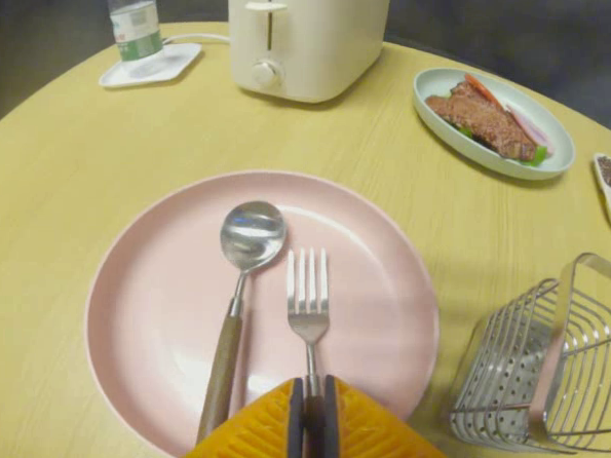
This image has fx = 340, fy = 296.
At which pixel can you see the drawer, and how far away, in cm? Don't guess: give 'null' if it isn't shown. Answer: null
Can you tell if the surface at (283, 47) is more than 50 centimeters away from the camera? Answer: No
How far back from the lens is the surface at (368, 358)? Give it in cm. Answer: 17.9
